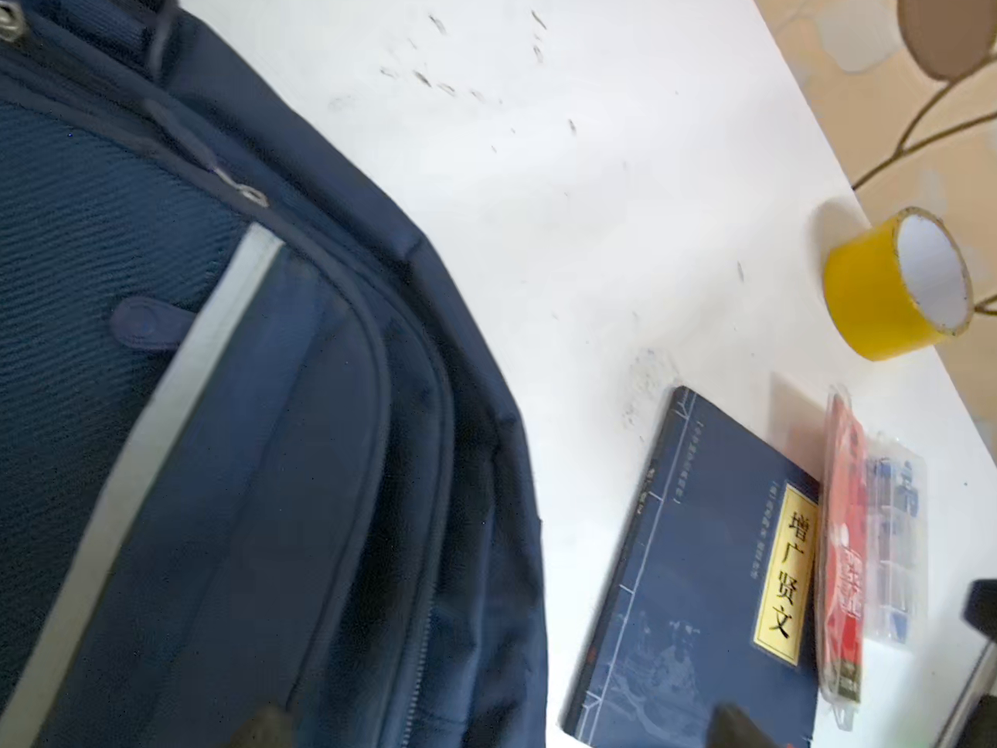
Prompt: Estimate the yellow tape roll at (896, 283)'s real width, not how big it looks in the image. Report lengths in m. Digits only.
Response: 0.10

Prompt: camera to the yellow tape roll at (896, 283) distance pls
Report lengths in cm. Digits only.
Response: 34

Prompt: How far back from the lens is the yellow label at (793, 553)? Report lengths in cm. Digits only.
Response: 31

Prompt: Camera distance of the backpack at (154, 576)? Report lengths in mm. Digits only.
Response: 133

